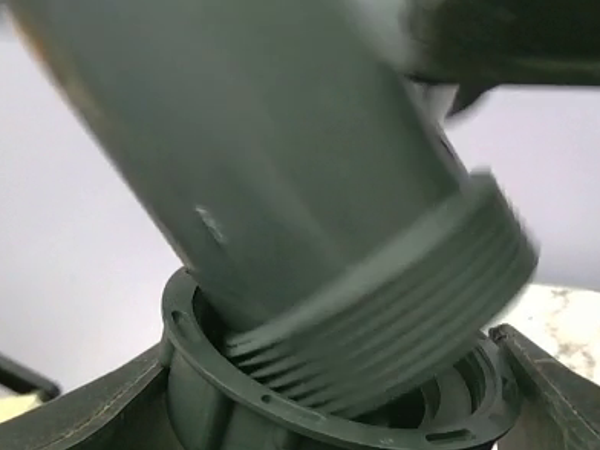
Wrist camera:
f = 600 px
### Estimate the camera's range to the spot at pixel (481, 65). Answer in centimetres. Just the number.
7.4

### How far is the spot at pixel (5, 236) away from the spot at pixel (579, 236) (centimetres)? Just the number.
77.2

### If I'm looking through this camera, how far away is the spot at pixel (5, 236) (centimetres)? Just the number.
76.2

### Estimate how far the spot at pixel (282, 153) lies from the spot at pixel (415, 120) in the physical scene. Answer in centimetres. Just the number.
2.0

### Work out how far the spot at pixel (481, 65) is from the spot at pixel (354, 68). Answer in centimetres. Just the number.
1.9

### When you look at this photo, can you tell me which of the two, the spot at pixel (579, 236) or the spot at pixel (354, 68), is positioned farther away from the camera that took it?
spot at pixel (579, 236)

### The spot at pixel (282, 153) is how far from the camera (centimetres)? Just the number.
8.6

